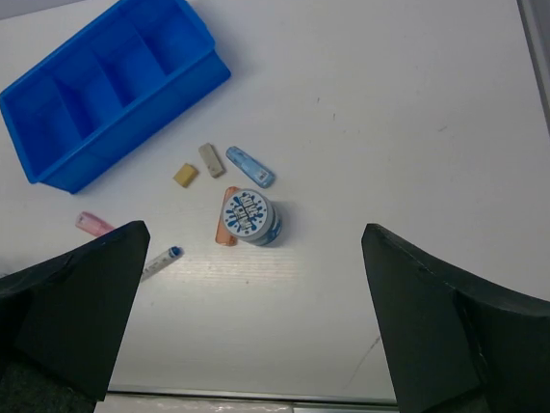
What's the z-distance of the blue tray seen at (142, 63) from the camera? ~661 millimetres
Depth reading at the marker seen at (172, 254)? ~542 millimetres
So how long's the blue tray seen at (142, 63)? ~348 millimetres
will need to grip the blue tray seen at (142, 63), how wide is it ~208 millimetres
